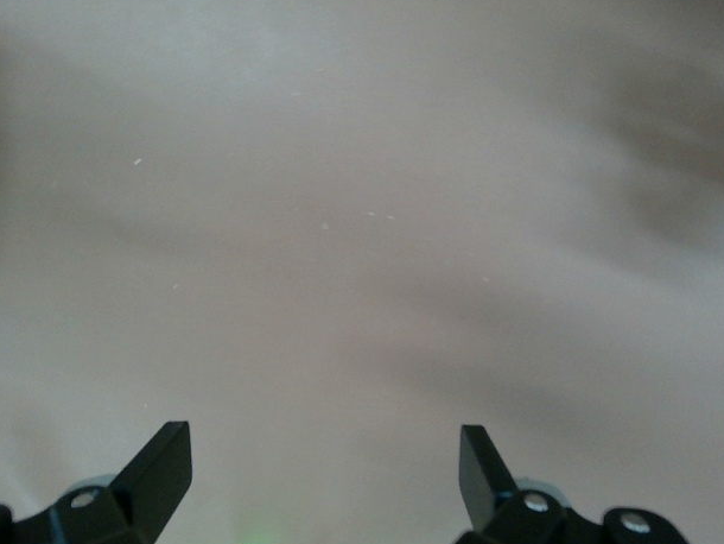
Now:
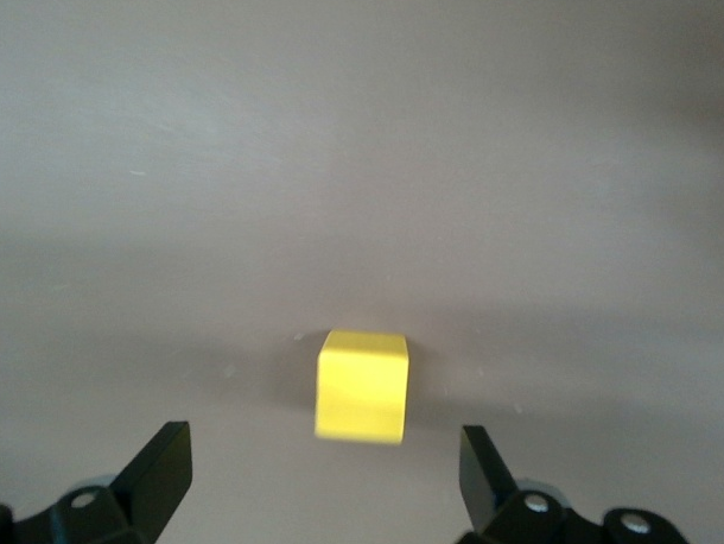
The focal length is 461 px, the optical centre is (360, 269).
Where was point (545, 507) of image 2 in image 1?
on the gripper
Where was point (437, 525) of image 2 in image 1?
[425, 338]
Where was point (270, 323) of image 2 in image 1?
[355, 202]
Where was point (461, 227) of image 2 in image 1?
[479, 168]
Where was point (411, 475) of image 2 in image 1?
[417, 307]
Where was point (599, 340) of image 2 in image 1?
[540, 248]
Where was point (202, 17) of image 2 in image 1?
[356, 5]
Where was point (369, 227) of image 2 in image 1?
[427, 157]
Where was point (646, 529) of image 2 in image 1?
on the gripper
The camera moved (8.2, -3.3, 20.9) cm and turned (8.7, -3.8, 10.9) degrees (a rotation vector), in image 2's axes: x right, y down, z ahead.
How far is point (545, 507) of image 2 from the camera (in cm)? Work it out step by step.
Same point in image 1: it moves with the camera, so can't triangulate
Depth ≈ 10.2 cm
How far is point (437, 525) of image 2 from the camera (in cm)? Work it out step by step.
Same point in image 1: (425, 338)
Lens distortion: small
With the camera's turn undone = (425, 338) rotated by (-8.7, 3.8, -10.9) degrees = (478, 395)
Shift in y = 395 - 525 = -130 px
Pixels from centre = 395 - 269 = 126 px
Depth = (focal length · move down - pixels from centre · move ahead) / shift = (461 · (-3.3) - 126 · 20.9) / (-130) = (-1521.3 - 2633.4) / (-130) = -4154.7 / (-130) = 32.0 cm
